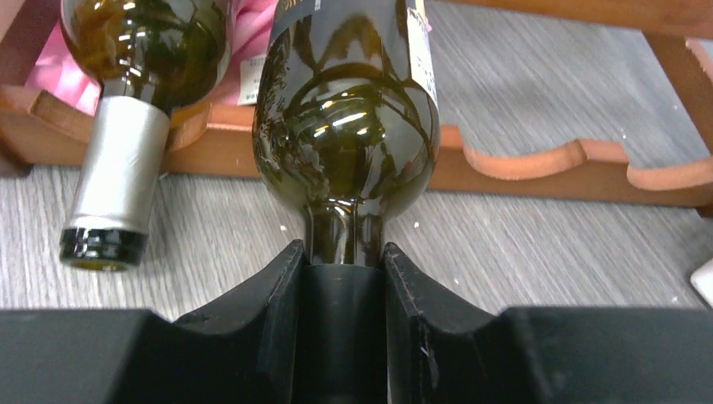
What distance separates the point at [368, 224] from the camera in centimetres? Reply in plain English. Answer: The point at [368, 224] lies at roughly 12.7 centimetres from the camera.
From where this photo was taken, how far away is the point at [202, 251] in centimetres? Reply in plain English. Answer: The point at [202, 251] lies at roughly 18.0 centimetres from the camera.
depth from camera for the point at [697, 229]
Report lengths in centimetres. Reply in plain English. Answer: Relative to the camera, the point at [697, 229] sits at a depth of 24.5 centimetres.
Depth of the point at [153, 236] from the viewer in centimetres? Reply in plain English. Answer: The point at [153, 236] has a depth from the camera of 17.9 centimetres.
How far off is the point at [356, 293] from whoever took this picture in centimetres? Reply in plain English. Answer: From where the picture was taken, the point at [356, 293] is about 11.1 centimetres away.
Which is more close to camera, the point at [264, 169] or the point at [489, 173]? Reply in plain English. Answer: Between the point at [264, 169] and the point at [489, 173], the one that comes first in depth is the point at [264, 169].
